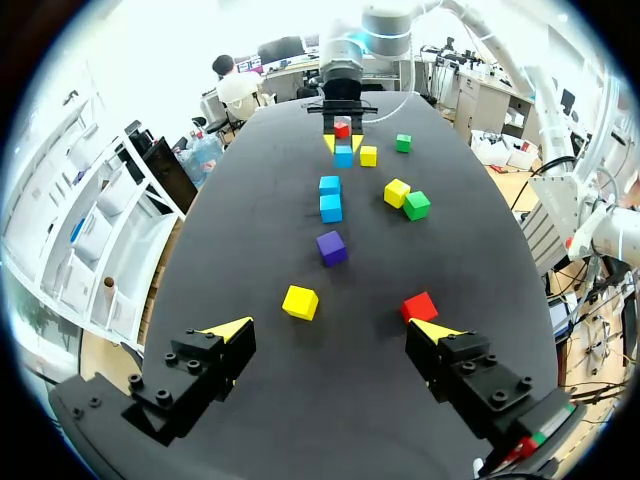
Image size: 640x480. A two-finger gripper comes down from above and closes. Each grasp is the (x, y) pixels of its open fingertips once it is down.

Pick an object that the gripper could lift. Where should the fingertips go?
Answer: [[314, 259], [349, 245]]

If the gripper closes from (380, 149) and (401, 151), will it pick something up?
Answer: No

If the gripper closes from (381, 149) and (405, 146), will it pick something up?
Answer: No

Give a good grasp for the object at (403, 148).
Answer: [[392, 145], [414, 148]]

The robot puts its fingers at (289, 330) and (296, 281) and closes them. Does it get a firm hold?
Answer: Yes

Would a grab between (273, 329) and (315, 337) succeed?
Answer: No

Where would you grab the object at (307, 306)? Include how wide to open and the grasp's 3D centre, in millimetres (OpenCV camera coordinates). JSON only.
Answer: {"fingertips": [[294, 329], [310, 283]], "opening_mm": 63, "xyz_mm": [-34, 75, 249]}

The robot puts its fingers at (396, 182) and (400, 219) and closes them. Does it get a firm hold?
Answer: Yes

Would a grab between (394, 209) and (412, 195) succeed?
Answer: Yes

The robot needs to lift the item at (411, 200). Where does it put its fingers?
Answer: [[380, 195], [428, 218]]

